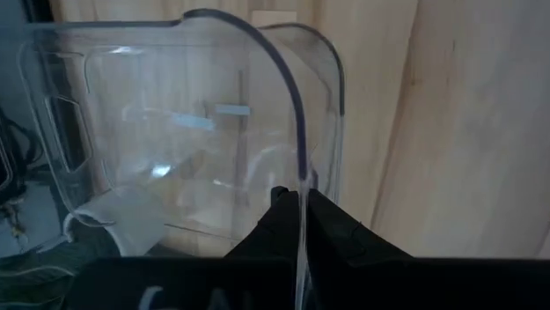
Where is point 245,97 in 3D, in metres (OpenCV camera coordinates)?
(-0.028, -0.056, 0.278)

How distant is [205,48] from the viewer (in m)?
0.272

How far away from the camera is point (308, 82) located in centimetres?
25.3

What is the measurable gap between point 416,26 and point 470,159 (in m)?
0.116

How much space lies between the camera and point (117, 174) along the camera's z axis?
1.208 feet

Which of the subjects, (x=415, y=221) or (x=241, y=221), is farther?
(x=241, y=221)

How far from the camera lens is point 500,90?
8.19 inches

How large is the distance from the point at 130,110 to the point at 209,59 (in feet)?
0.400

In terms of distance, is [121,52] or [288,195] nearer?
[288,195]

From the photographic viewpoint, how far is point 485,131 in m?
0.220

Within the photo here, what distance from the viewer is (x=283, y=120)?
10.79 inches

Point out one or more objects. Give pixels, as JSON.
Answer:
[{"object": "clear basket", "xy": [172, 136]}]

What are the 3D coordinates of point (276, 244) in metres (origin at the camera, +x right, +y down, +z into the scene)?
(0.000, 0.020, 0.064)

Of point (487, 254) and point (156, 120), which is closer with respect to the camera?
point (487, 254)

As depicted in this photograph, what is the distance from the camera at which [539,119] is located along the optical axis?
0.206 m

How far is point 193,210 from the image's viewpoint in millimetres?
355

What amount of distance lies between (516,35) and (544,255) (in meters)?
0.184

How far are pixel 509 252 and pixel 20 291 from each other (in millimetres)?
426
